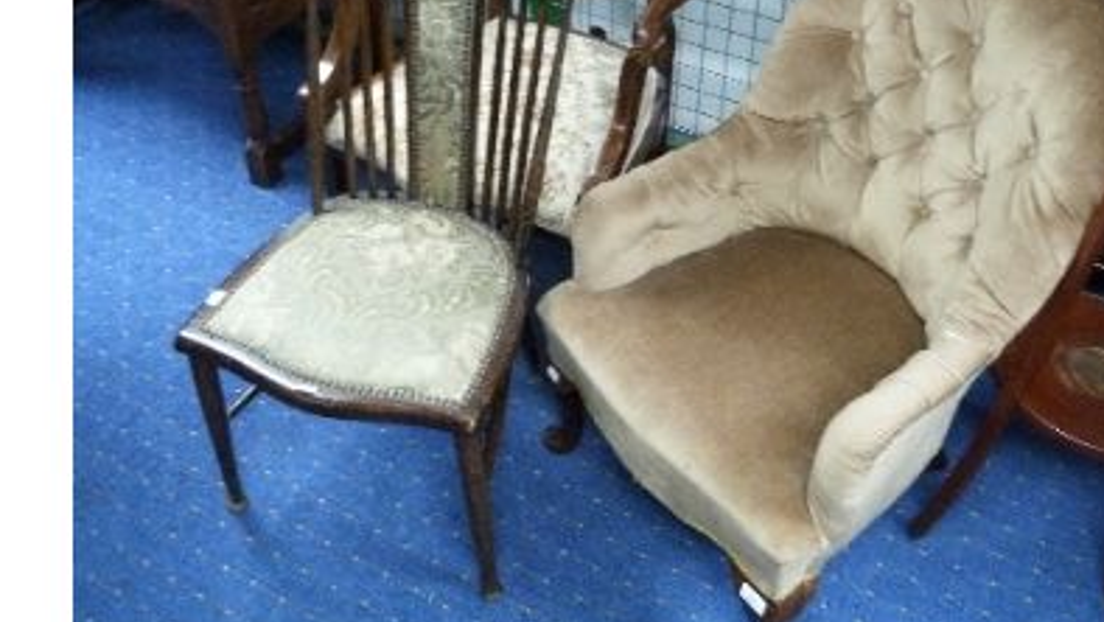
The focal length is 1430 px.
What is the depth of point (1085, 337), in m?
2.01
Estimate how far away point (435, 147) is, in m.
1.96
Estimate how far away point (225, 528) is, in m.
1.96
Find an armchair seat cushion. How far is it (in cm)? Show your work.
Pixel: (735, 382)
Opposite edges: (662, 500), (822, 239)
Size in pixels = sqrt((822 - 662)^2 + (500 - 239)^2) = 306 px
Real size ≈ 38.1 cm
Distance = focal length * real size / size in pixels = 1430 * 38.1 / 306 = 178.0 cm
